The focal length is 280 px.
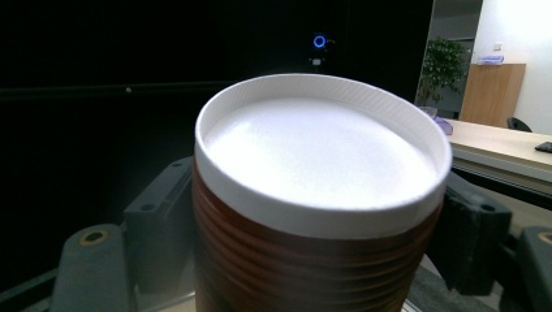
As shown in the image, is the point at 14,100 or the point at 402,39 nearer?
the point at 14,100

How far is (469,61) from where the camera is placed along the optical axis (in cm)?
400.8

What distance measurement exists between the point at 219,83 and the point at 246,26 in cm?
28.4

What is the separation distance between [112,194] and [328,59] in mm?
1203

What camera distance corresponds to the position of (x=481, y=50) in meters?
3.878

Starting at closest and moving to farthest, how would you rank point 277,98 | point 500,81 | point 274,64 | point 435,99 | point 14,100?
1. point 277,98
2. point 14,100
3. point 274,64
4. point 500,81
5. point 435,99

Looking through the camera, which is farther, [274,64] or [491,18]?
[491,18]

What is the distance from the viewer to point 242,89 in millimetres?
91

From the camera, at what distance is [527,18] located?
3.466m

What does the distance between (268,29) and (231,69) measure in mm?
261

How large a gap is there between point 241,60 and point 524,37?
13.319ft

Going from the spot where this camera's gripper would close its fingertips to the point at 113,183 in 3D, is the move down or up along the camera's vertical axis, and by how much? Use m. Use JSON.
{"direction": "down", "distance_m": 0.108}

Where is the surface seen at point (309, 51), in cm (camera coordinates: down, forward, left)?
(-53.5, 144.8, -17.3)

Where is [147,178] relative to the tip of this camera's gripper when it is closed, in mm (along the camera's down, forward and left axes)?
(92, 1085, 551)

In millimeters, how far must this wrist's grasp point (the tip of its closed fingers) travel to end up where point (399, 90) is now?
1313

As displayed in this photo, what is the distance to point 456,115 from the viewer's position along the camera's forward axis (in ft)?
13.611

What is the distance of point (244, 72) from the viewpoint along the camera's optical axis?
1.319 m

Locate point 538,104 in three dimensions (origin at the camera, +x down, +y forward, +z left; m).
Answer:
(-0.622, 3.431, -3.208)

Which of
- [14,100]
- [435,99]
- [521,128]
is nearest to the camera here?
[14,100]

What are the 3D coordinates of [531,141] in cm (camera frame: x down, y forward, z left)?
(-7.2, 139.5, -127.4)

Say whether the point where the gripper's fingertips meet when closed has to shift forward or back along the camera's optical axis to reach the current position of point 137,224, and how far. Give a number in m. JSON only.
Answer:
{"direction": "back", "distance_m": 0.043}

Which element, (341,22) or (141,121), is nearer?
(141,121)

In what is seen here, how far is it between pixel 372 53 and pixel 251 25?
0.574 meters

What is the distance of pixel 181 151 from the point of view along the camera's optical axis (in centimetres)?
124.1

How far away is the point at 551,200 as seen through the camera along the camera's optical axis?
0.811m

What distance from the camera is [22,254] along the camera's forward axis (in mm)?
1028

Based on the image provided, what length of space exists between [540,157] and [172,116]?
153.2 centimetres
